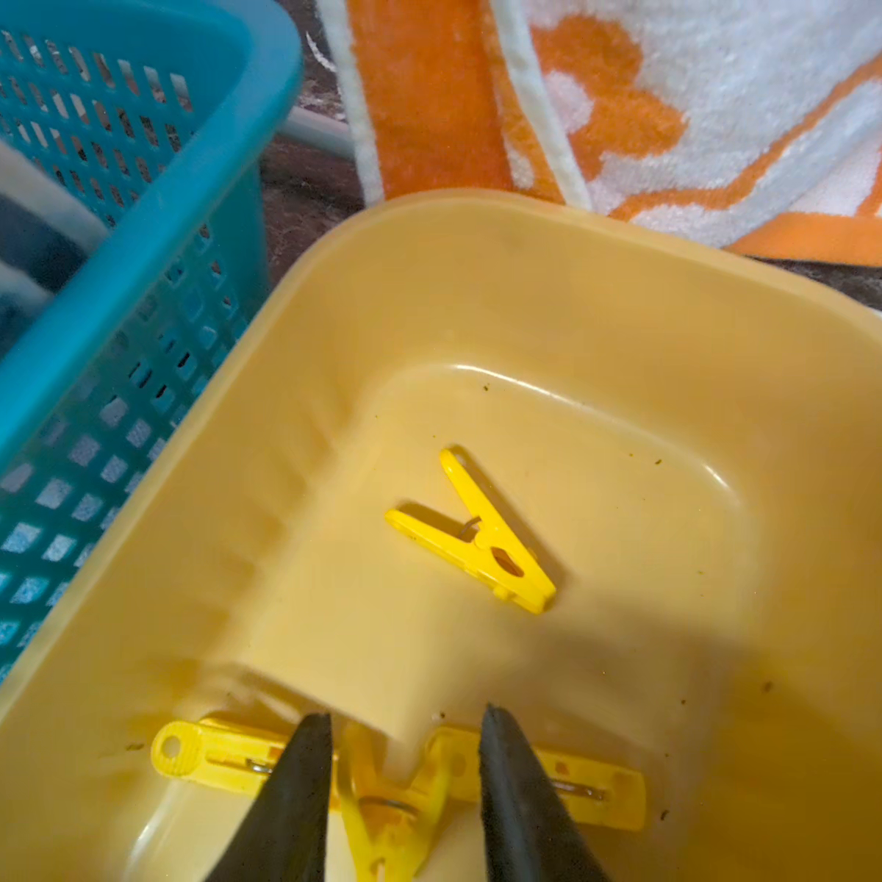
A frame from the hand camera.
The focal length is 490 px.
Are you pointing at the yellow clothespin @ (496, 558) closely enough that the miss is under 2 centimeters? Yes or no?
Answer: No
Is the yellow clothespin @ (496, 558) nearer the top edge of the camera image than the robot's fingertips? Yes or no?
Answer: Yes
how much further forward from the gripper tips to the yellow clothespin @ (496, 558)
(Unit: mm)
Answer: 66 millimeters
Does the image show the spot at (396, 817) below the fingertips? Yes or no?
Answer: Yes
